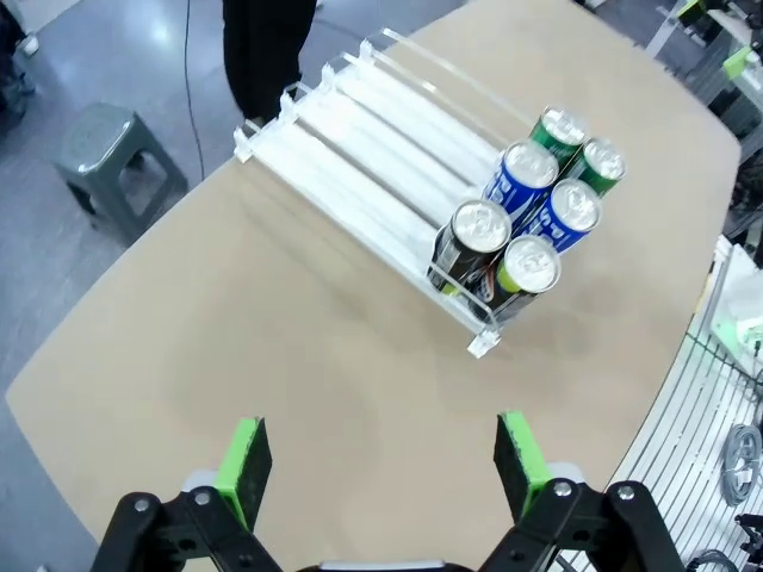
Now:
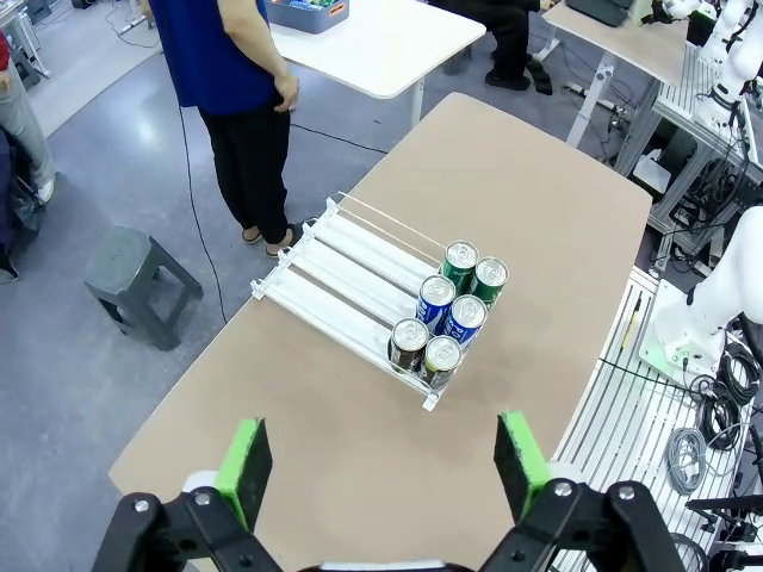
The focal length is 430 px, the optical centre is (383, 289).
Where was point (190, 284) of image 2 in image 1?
[174, 176]
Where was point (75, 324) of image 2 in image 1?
[44, 215]
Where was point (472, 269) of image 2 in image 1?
[577, 149]
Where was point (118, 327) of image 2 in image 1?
[88, 219]
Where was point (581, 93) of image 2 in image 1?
hidden
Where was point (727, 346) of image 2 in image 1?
out of view
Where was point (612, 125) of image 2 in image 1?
hidden
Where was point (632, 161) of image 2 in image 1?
hidden
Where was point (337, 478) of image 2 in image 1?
[328, 444]
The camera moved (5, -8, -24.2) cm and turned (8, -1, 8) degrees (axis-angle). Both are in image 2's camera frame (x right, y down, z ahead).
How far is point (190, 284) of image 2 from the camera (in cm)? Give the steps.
Match in image 1: (174, 176)
Lens distortion: too large to triangulate
Depth: about 165.4 cm
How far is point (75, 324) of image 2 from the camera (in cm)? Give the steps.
Match in image 1: (44, 215)
Lens distortion: too large to triangulate
Depth: about 164.5 cm
